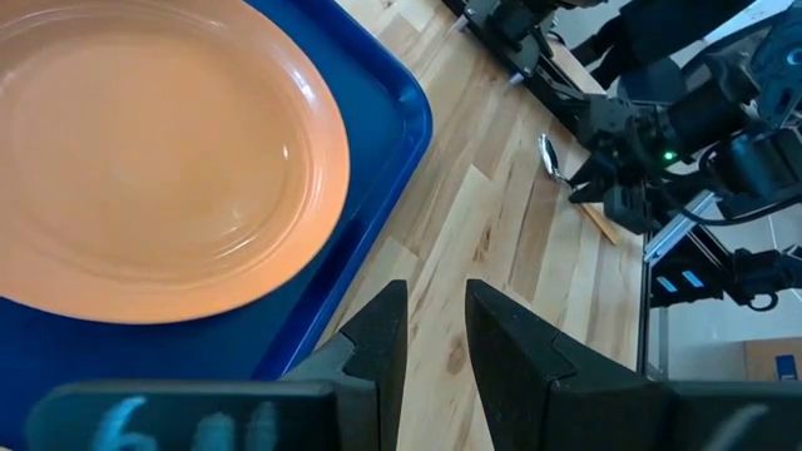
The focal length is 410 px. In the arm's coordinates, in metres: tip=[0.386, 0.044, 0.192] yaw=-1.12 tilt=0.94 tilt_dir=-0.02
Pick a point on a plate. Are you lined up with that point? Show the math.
Plate: at (173, 143)
Where the gripper would land, going straight down: (259, 374)
Error right in the image ≈ -0.083 m
Error up in the image ≈ 0.143 m
Image right, in the arm's axes = (cos(yaw), sin(yaw)) = (cos(-1.12), sin(-1.12)) = (0.436, -0.900)
Image up, in the arm's axes = (-sin(yaw), cos(yaw)) = (0.900, 0.436)
Move = error right · image right + error up · image up = -0.083 · (0.436, -0.900) + 0.143 · (0.900, 0.436) = (0.093, 0.137) m
New position = tip + move = (0.386, 0.044) + (0.093, 0.137) = (0.479, 0.181) m
Length of the move = √(0.093² + 0.137²) = 0.166 m
Lined up (within 0.02 m)? 0.166 ≥ 0.02, so no
